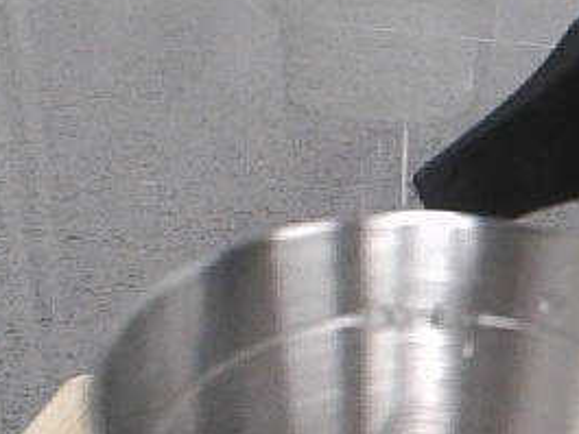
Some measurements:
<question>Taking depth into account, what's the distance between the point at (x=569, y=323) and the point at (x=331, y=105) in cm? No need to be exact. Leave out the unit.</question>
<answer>53</answer>
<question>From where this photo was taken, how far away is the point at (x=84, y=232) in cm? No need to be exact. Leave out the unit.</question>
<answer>51</answer>
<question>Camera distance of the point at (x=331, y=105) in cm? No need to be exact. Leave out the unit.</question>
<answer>65</answer>
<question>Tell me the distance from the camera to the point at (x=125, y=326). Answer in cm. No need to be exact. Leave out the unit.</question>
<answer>10</answer>
